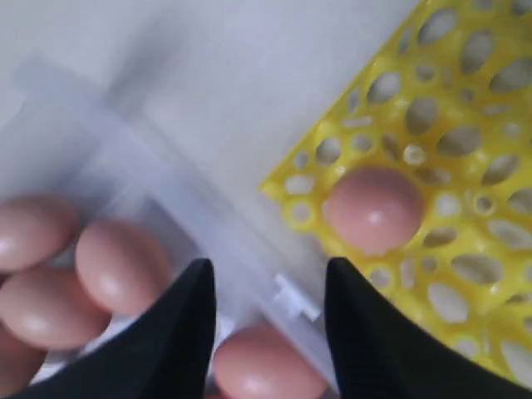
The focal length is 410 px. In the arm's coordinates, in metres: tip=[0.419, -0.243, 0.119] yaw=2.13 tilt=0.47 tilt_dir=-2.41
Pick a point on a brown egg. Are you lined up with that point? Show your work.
Brown egg: pixel (122, 265)
Where the gripper would land: (285, 255)
Offset right in the image ~ -0.079 m
Offset up in the image ~ -0.001 m
Image right, in the arm's axes = (cos(yaw), sin(yaw)) = (cos(2.13), sin(2.13)) = (-0.531, 0.848)
Image up, in the arm's axes = (-sin(yaw), cos(yaw)) = (-0.848, -0.531)
Move = offset right * image right + offset up * image up = -0.079 * (-0.531, 0.848) + (-0.001) * (-0.848, -0.531) = (0.043, -0.066) m
New position = tip + move = (0.419, -0.243) + (0.043, -0.066) = (0.462, -0.309) m
Length of the move = sqrt(0.043**2 + (-0.066)**2) = 0.079 m
Lined up (within 0.02 m)? 0.079 >= 0.02, so no
